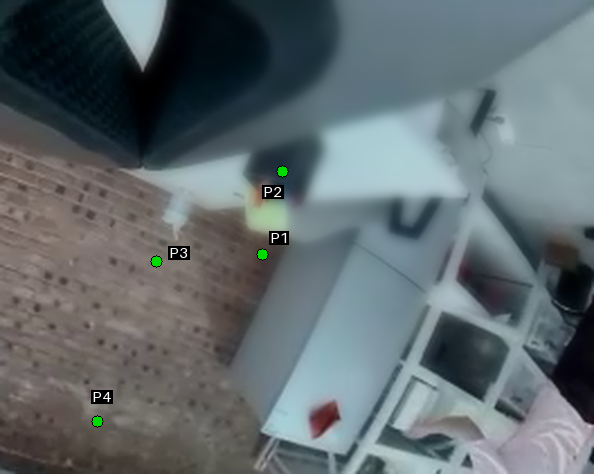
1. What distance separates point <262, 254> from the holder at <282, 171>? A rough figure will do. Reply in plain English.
It comes to 1.3 metres.
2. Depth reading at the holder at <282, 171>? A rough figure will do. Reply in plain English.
That's 0.6 metres.
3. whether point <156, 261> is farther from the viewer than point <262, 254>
no
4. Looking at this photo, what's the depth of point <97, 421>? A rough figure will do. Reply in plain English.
About 1.4 metres.
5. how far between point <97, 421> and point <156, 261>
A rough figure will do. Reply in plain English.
Around 1.0 metres, point to point.
